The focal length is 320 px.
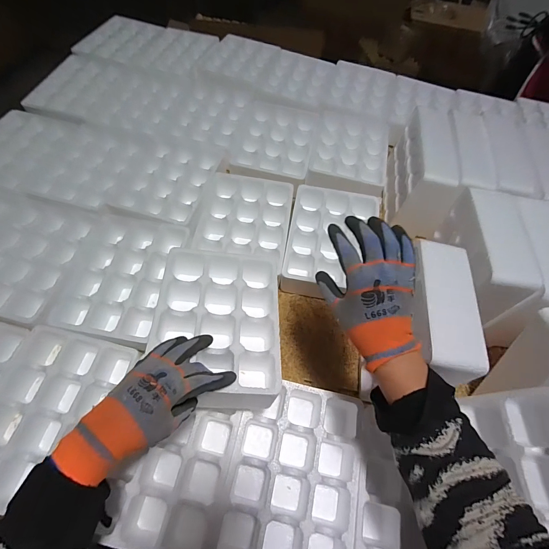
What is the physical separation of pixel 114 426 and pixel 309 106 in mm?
856

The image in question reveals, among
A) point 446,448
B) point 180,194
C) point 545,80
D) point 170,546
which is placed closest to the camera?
point 446,448

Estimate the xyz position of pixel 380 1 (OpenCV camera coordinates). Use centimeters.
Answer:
(53.4, -137.6, 161.2)

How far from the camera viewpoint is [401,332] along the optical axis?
14.10 inches

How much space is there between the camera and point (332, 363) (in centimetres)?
60.0

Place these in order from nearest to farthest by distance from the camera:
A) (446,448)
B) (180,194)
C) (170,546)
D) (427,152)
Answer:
(446,448)
(170,546)
(427,152)
(180,194)

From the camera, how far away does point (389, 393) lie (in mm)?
350

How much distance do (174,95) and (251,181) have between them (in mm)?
386

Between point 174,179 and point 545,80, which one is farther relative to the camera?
point 545,80

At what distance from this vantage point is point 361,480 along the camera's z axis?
1.493ft

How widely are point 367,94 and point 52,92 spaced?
84.3 centimetres

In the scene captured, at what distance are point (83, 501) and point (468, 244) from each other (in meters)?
0.59

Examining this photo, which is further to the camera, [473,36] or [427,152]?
[473,36]

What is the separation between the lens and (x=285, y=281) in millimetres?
670

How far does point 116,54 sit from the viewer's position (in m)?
0.94

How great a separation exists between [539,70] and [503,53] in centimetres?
93.5

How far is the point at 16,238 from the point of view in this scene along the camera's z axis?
2.024 feet

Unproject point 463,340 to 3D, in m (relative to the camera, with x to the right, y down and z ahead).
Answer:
(0.224, 0.078, 0.379)

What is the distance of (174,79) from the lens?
902 mm

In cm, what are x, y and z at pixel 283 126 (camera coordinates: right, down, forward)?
(2.4, -38.0, 82.5)

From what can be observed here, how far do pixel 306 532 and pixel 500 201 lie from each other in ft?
1.83

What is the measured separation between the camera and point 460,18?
5.915 ft
